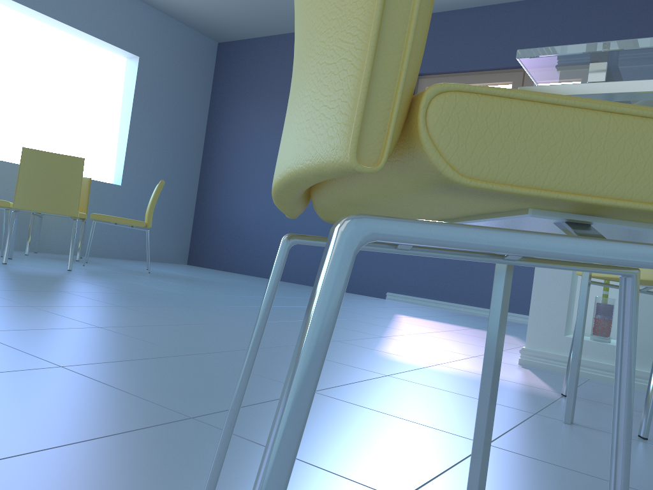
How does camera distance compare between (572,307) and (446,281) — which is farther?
(446,281)

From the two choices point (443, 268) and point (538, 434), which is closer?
point (538, 434)

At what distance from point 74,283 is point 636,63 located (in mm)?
2674

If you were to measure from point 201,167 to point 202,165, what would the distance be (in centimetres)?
3

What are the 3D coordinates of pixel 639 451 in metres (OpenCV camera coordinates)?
(0.61, 0.41, 1.11)

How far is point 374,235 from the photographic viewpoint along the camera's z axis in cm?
21

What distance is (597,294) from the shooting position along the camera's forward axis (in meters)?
2.29

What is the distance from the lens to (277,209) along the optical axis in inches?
222

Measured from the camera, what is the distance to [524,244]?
22 cm

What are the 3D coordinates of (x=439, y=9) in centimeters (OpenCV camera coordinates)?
(96, -199, 480)

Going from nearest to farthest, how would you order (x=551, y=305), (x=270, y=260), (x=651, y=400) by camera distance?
(x=651, y=400)
(x=551, y=305)
(x=270, y=260)

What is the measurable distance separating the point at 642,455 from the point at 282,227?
464cm

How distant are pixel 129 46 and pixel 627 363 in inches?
222

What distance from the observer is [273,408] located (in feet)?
3.49

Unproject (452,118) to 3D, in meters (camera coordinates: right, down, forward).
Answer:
(0.05, -0.05, 0.22)

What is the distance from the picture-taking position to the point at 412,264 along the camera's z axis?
4762 millimetres

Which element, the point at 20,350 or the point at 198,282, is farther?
the point at 198,282

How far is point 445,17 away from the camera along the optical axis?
4.81 metres

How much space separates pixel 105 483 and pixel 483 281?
4042 millimetres

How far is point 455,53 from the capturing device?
472cm

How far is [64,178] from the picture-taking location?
345cm

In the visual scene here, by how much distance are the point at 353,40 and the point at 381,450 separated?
801 millimetres

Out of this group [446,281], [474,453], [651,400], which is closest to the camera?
[474,453]
